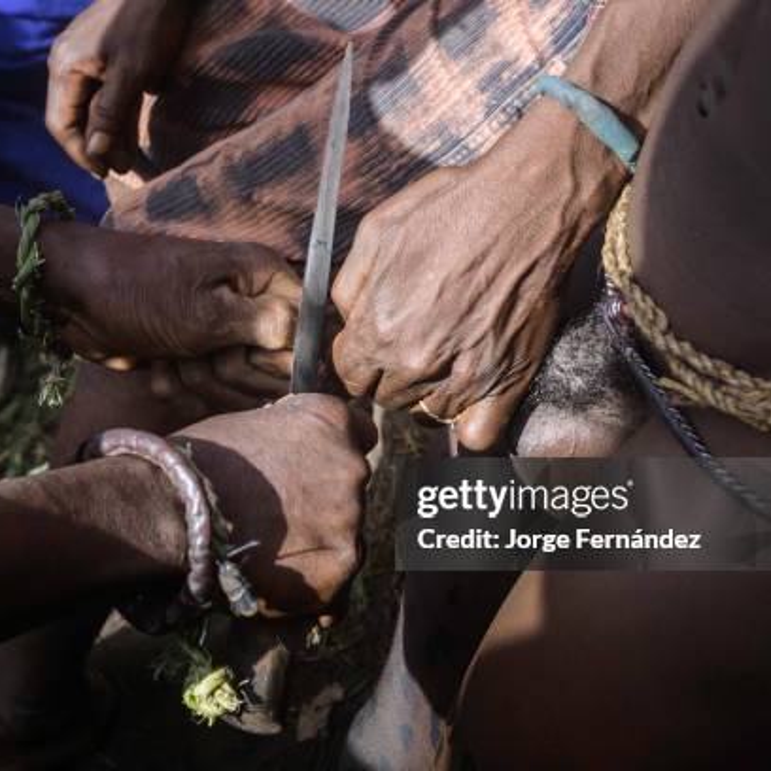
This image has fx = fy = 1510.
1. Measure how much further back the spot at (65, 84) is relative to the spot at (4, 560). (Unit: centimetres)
Approximately 26.3 cm.
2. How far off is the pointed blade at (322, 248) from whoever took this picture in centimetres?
Looks like 64.4 cm.
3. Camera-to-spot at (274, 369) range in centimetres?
That's 69.5 cm.
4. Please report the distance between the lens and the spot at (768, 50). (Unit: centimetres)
Close to 59.1 cm.
